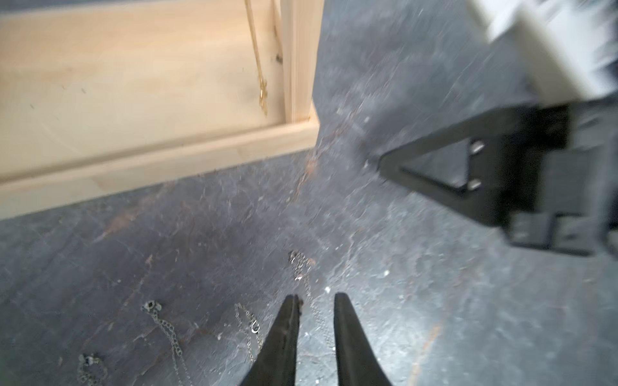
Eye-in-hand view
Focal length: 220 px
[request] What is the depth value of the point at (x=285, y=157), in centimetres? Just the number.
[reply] 20.6
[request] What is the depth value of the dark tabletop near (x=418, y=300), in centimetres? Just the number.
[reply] 18.3
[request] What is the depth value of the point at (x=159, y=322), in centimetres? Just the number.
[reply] 16.1
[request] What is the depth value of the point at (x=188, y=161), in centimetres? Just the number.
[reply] 17.0
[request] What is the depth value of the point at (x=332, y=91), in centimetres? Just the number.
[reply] 23.2
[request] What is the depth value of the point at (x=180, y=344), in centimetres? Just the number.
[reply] 15.9
